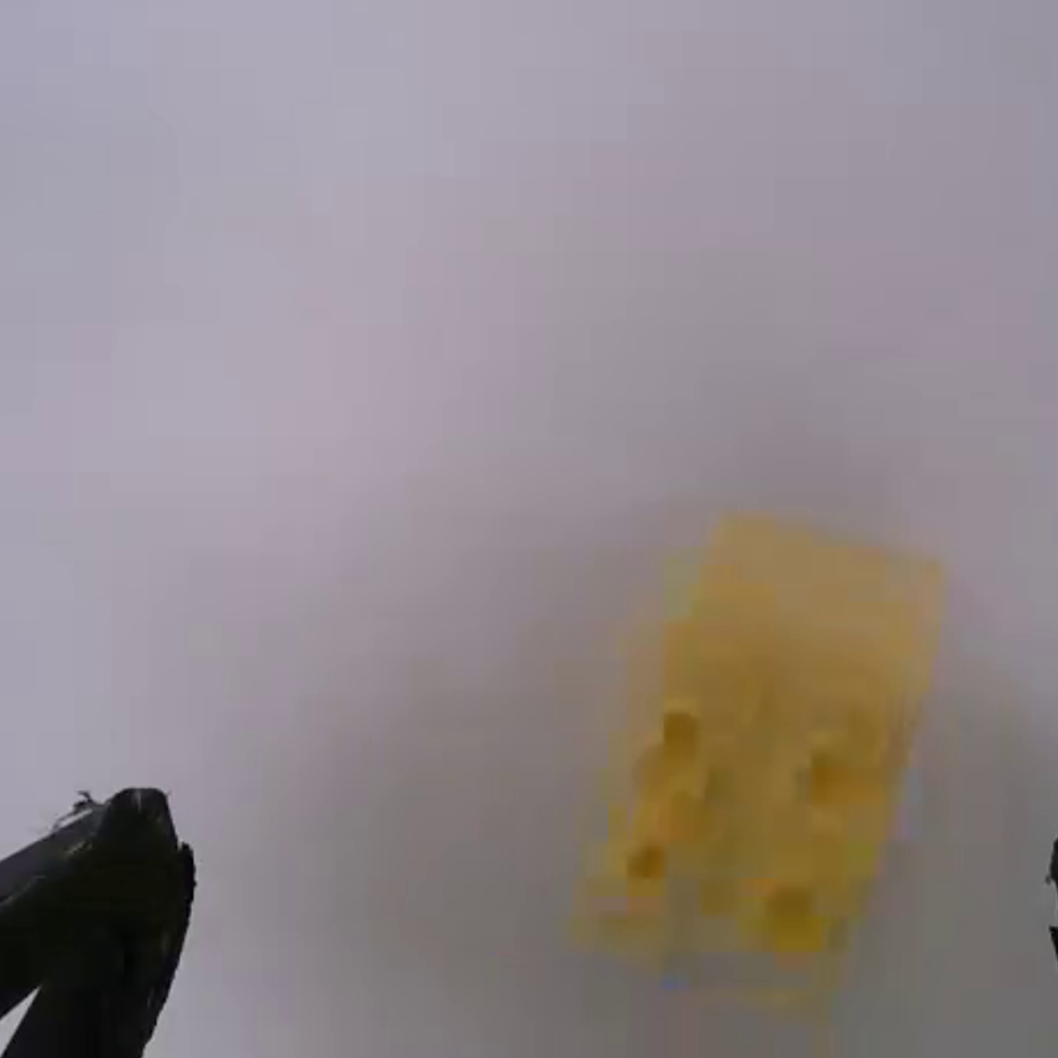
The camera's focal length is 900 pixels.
In the real world, how wide is the pale-yellow plastic block at (782, 683)? Round it. Tell me briefly.
Answer: About 0.04 m, judging by the image.
How long is the pale-yellow plastic block at (782, 683), measured along its longest visible side? Round it. Tell me briefly.
Answer: 0.07 m, roughly.
How much distance separates the camera from the pale-yellow plastic block at (782, 683)? Round it. Tell me briefly.
Answer: Around 0.13 m.
